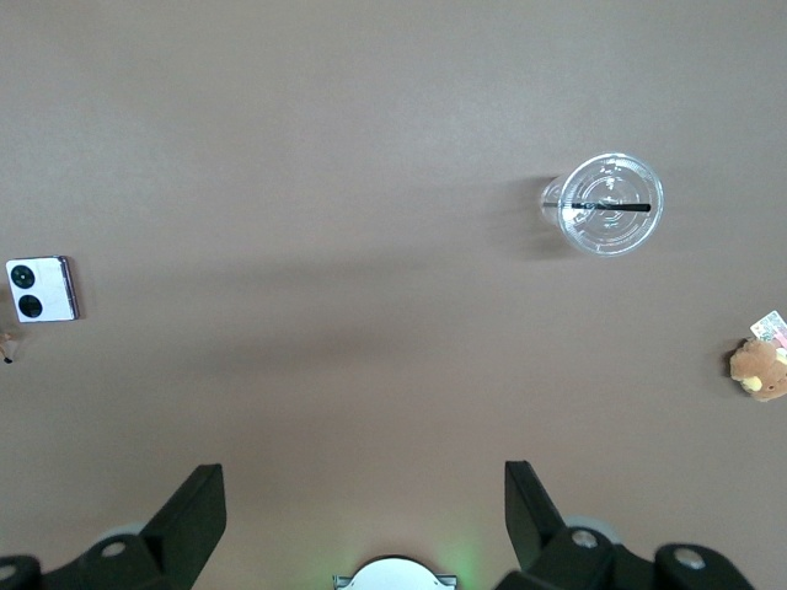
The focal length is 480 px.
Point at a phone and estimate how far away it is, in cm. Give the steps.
Location: (42, 288)
Opposite edges: (35, 257), (48, 321)
Apparent span = √((48 − 35)² + (321 − 257)²) = 65 px
Physical span ≈ 8.5 cm
Distance from the camera = focal length × physical span ÷ apparent span = 480 × 8.5 ÷ 65 = 62.8 cm
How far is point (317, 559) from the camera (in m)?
0.714
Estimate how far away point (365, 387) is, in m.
0.646
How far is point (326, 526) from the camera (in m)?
0.700
